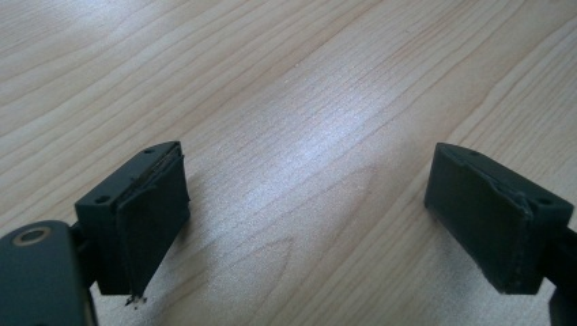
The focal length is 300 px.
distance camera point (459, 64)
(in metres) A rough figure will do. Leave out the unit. 0.13
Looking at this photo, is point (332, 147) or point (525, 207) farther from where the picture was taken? point (332, 147)
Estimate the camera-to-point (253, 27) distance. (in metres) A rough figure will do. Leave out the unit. 0.14
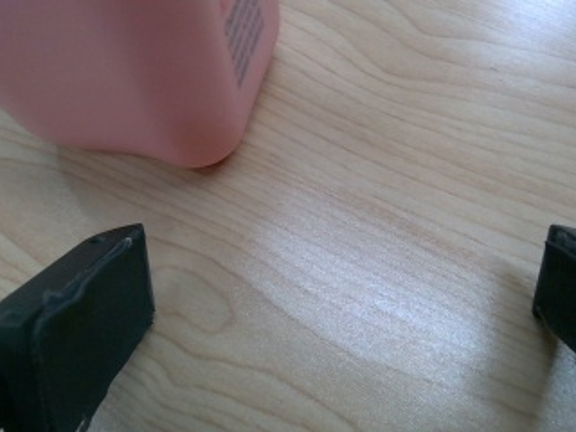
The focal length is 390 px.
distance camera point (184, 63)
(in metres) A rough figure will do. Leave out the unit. 0.08
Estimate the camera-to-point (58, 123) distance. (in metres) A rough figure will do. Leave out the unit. 0.10
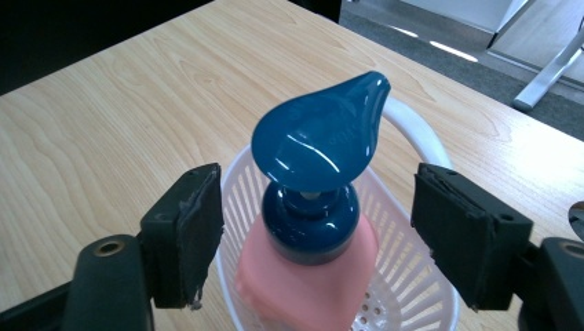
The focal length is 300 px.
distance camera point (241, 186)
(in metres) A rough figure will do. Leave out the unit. 0.18
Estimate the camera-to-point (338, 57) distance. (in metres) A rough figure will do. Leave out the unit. 0.38
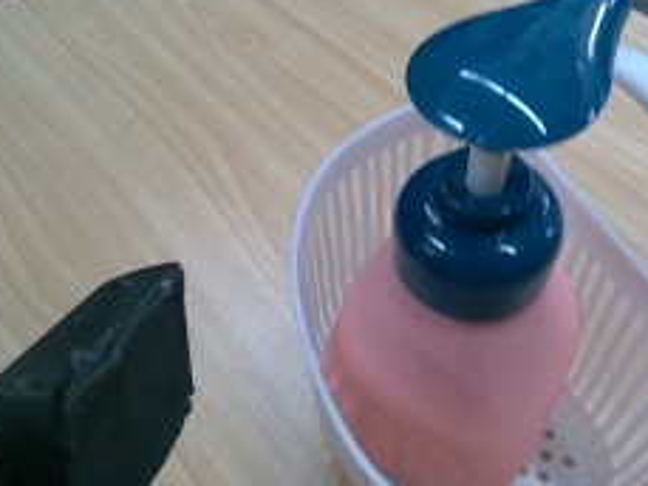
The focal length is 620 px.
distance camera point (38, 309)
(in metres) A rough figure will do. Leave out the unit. 0.29
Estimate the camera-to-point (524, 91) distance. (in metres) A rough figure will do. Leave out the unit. 0.10
